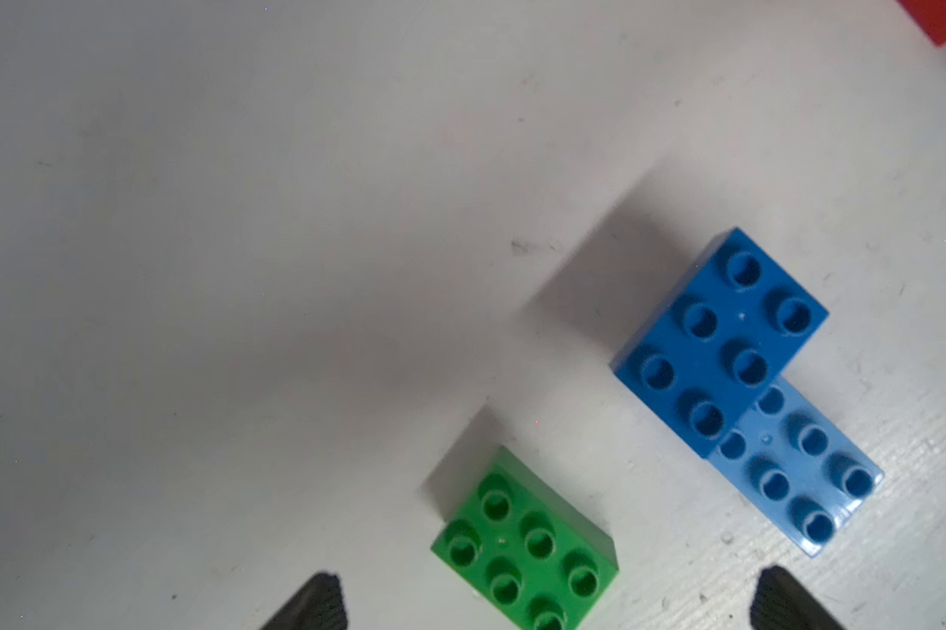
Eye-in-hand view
In the robot's wrist image, does the tool tip move up or down to aim at the dark blue brick at pixel (721,337)?
Answer:
up
The distance from the gripper fingertips to the light blue brick at pixel (802,473) is what? Report lengths in m. A rough figure will do.
Answer:
0.09
Question for the scene: gripper goes 0.1 m ahead in its facing direction — is the dark blue brick at pixel (721,337) still beyond it?
Answer:
nope
How far is it from the fingertips to the green brick at pixel (525,550)? Report lengths in m. A rough figure will do.
Answer:
0.06
Tell me if the dark blue brick at pixel (721,337) is further right than the fingers.
Answer:
yep
